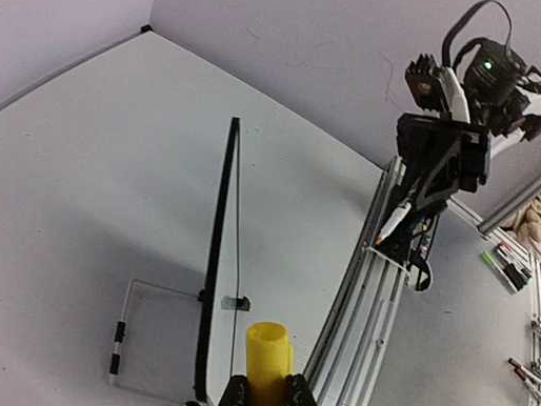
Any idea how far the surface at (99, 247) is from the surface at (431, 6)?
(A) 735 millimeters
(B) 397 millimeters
A
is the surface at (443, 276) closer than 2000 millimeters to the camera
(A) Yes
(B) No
A
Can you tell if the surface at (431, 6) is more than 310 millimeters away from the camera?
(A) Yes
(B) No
A
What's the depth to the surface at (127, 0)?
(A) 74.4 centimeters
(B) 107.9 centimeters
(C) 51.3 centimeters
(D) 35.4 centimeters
A
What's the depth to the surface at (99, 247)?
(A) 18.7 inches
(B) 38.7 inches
A
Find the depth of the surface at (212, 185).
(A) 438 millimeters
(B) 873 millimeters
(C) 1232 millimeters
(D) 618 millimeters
D
